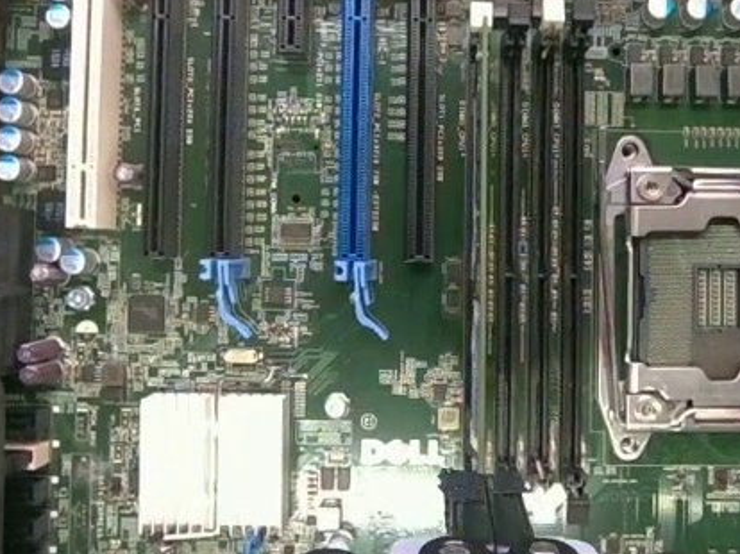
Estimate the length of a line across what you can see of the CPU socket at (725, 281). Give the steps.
Real span: about 8.3 cm
Edges: (725, 168), (725, 431)
Span in pixels = 431 - 168 = 263 px
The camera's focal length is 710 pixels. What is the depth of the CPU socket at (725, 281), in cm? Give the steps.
Depth = focal length * real span / span in pixels = 710 * 8.3 / 263 = 22.4 cm
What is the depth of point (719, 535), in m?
0.224
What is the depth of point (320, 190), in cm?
22.6
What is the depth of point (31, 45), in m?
0.226
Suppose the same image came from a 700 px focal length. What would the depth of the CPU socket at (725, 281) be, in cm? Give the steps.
Depth = focal length * real span / span in pixels = 700 * 8.3 / 263 = 22.1 cm
